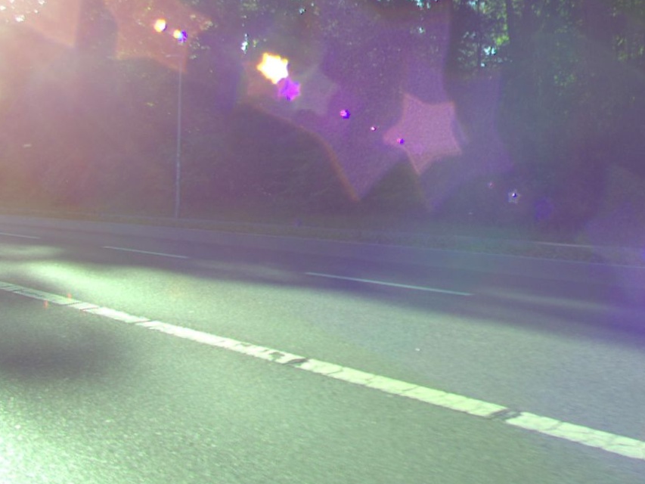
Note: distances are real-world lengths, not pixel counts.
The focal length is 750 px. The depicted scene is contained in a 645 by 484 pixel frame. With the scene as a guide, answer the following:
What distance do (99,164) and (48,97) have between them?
11.9 feet

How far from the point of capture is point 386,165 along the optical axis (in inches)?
881

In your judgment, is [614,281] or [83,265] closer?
[614,281]

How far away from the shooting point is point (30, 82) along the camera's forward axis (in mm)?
34272

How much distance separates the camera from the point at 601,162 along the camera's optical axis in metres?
16.0

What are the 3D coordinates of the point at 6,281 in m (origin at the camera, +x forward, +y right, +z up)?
(11.55, -4.29, -0.48)

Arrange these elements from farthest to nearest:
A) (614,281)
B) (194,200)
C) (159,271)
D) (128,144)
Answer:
(128,144) > (194,200) > (159,271) > (614,281)

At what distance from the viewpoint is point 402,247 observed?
14.0 m

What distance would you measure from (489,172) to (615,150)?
11.5 ft

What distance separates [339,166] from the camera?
81.4 ft

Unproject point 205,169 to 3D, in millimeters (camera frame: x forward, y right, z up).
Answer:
(31289, -4534, 2878)

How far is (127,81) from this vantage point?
41245 mm

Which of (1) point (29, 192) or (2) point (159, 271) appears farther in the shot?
(1) point (29, 192)

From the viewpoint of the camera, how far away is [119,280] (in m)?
11.1

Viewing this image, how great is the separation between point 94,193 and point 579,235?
2611 centimetres

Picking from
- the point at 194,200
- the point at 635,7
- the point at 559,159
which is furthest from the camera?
the point at 194,200

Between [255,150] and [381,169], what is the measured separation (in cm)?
962

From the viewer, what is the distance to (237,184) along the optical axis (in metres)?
30.3

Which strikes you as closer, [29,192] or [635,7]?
[635,7]

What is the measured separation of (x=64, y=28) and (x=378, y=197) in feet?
62.8

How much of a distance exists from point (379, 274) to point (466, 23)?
13674 mm

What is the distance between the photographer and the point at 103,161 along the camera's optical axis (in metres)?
37.1

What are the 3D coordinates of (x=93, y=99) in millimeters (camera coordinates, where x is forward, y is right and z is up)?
(38085, -10717, 6727)
